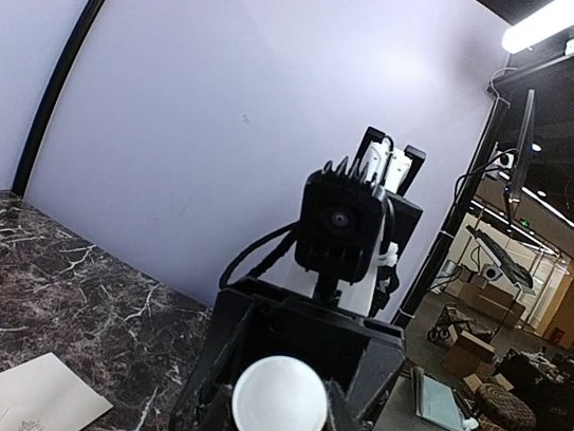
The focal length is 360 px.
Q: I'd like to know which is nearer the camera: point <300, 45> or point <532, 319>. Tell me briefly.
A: Going with point <300, 45>.
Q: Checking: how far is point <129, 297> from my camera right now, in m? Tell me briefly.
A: Around 0.610 meters.
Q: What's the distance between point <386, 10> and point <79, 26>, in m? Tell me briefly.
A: Roughly 0.756 meters.
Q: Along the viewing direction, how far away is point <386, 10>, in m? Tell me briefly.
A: Roughly 0.725 meters from the viewpoint.
